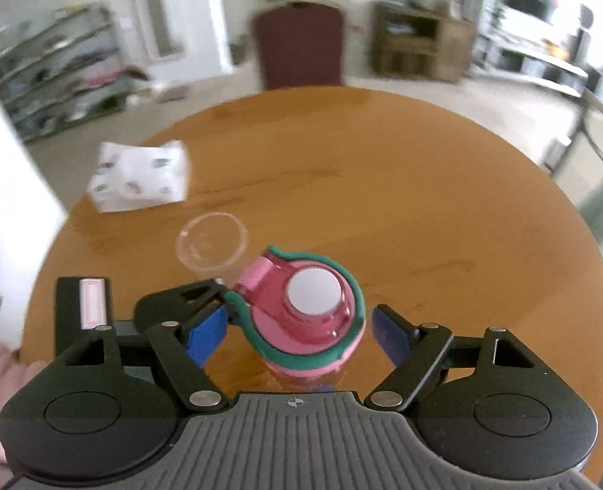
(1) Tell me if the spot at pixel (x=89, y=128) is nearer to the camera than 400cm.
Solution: Yes
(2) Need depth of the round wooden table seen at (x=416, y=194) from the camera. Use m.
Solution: Somewhere near 0.419m.
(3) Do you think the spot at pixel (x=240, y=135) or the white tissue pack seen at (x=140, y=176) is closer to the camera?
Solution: The white tissue pack seen at (x=140, y=176) is in front.
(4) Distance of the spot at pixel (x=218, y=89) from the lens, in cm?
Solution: Depth: 210.7cm.
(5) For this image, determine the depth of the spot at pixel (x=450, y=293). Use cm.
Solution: Its depth is about 32.7cm.
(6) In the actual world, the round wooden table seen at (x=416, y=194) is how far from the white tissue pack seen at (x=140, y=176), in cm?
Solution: Looks like 39.2cm.
